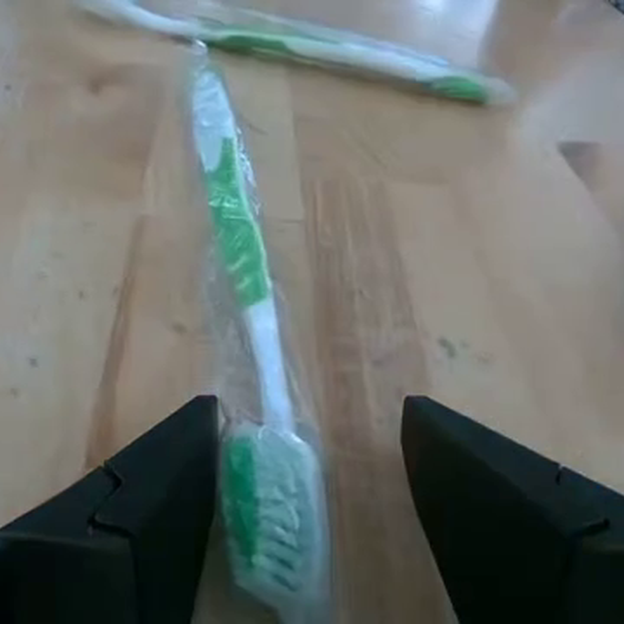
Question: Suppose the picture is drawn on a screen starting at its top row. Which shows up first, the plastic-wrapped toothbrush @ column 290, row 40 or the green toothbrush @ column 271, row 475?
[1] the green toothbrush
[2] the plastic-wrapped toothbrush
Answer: [2] the plastic-wrapped toothbrush

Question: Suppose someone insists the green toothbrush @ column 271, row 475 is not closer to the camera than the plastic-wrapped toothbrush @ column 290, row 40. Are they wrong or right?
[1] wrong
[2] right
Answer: [1] wrong

